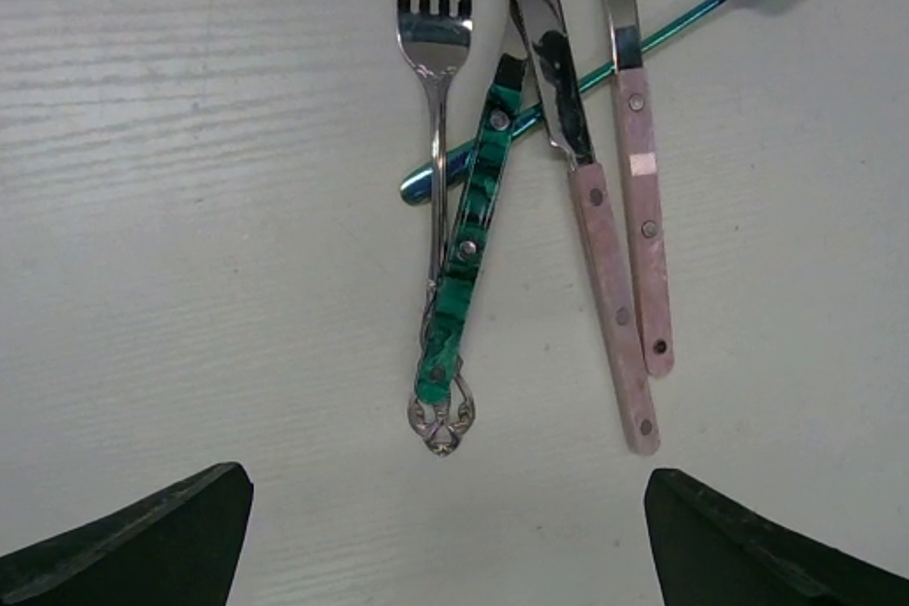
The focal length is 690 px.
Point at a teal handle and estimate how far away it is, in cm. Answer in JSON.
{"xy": [450, 307], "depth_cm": 24.8}
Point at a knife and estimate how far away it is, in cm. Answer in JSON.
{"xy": [536, 2], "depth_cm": 24.1}
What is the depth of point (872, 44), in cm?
27.7
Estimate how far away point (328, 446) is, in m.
0.258
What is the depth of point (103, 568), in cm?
9.2
